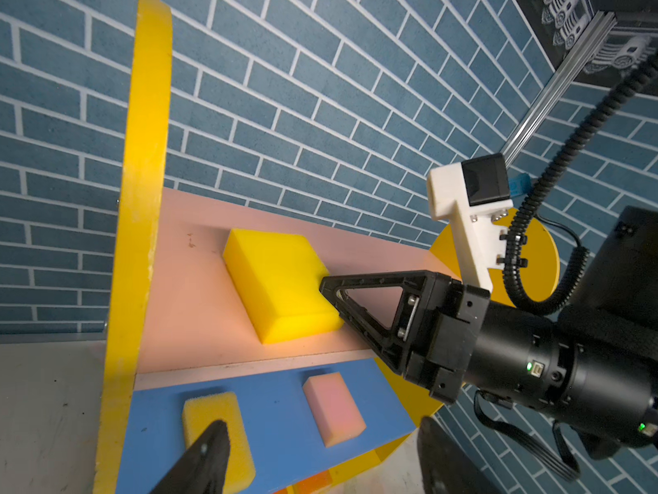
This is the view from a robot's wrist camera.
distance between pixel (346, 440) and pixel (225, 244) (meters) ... 0.368
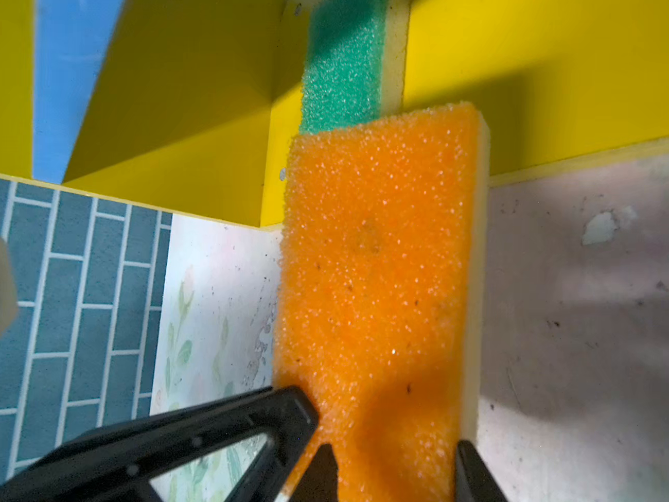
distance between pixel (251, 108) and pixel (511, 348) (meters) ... 0.260
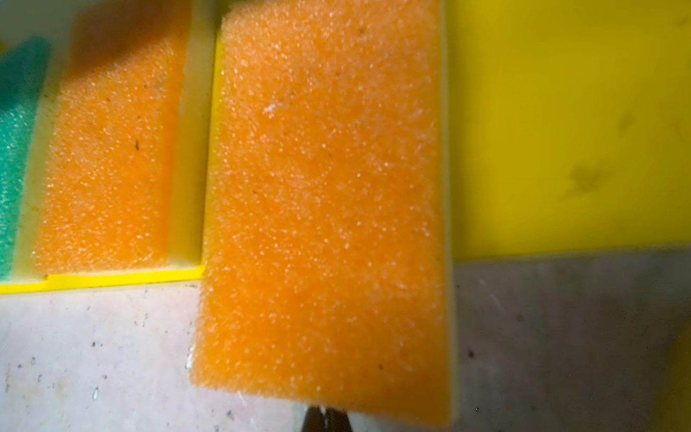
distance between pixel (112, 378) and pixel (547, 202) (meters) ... 0.179
